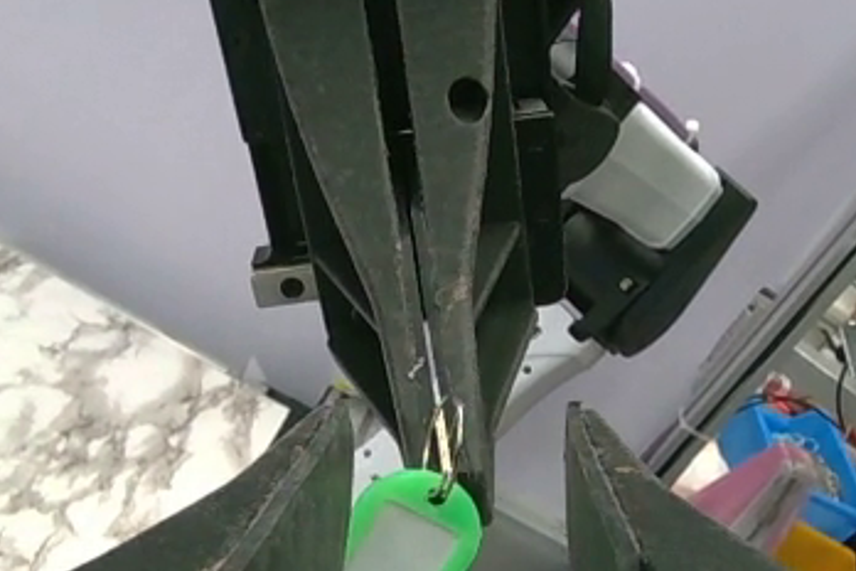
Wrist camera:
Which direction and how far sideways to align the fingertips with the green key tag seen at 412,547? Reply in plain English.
For the fingers to line up with the green key tag seen at 412,547, the hand should shift 0.8 centimeters to the left.
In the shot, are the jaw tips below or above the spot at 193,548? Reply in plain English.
The jaw tips appear above the spot at 193,548 in the shot.
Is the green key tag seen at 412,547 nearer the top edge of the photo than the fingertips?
No.
